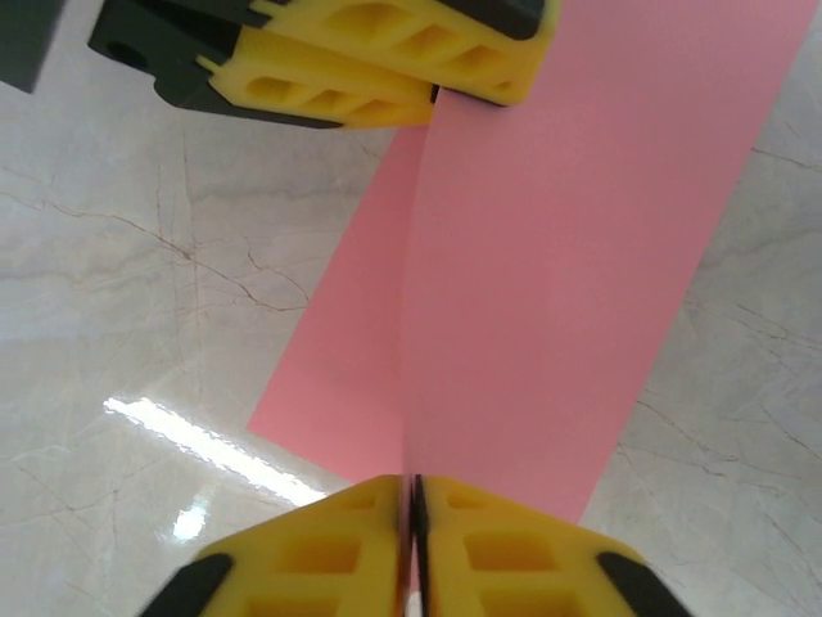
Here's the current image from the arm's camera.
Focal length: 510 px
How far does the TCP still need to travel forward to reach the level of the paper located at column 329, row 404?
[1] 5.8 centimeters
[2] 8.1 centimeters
[1]

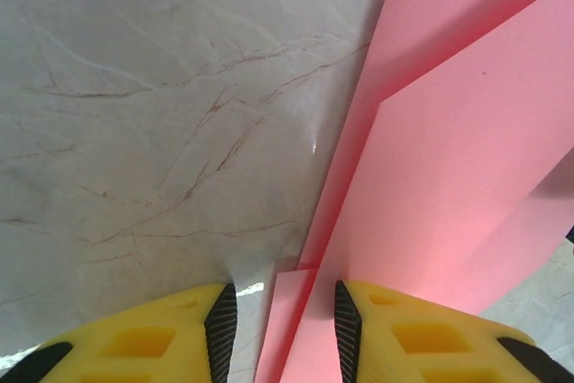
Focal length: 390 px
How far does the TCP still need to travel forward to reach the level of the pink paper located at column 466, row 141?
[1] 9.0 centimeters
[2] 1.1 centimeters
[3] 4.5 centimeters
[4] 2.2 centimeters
[4]

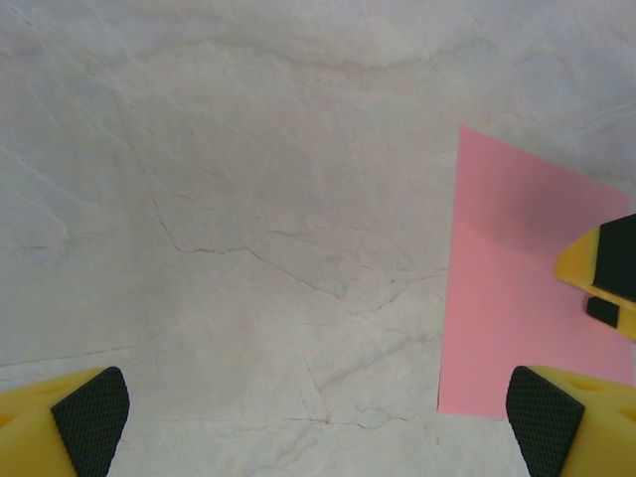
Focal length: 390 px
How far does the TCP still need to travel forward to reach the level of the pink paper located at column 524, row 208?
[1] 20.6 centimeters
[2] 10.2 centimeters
[1]

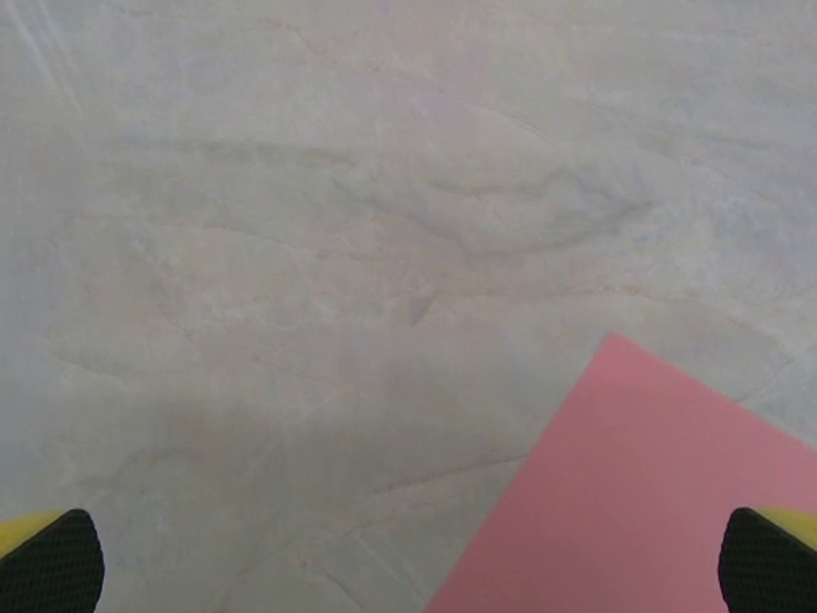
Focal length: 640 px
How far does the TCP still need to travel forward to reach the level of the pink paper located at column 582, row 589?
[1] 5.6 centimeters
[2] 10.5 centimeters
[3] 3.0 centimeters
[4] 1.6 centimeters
[3]

